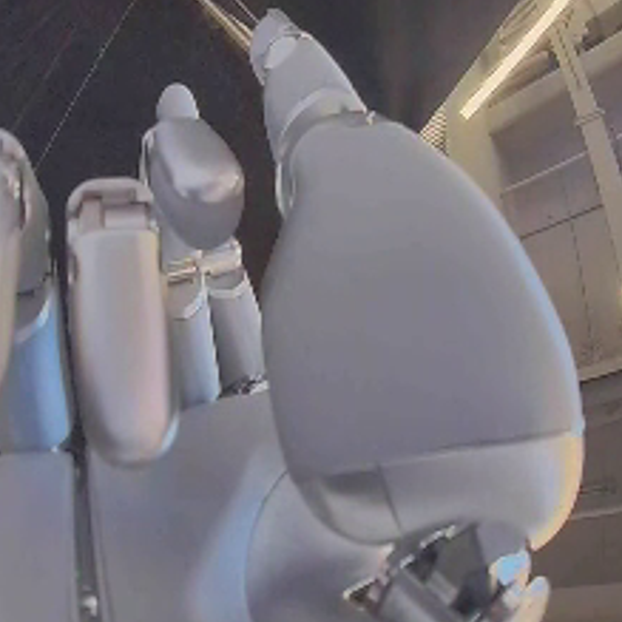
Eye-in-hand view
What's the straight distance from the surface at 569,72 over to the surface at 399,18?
1.81 metres.
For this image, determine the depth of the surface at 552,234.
2.44 metres.
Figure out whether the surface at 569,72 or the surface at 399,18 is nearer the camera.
The surface at 399,18.
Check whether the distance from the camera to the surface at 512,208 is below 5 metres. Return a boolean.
True
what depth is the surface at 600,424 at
1.81 metres.
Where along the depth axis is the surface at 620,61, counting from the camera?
2.09 metres.
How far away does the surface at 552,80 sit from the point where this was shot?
2.26 metres.
